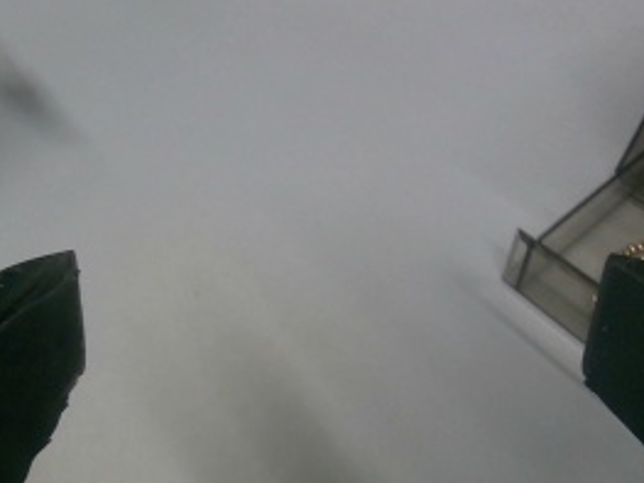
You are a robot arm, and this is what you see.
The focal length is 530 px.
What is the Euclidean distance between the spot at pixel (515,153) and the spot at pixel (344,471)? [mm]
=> ~158 millimeters.
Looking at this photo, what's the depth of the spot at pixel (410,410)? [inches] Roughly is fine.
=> ~7 inches.
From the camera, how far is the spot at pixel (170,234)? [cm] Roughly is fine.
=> ~23 centimeters.
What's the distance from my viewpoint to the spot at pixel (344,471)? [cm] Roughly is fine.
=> ~16 centimeters.
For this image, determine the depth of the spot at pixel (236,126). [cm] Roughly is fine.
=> ~27 centimeters.
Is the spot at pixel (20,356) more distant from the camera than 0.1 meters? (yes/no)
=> No.
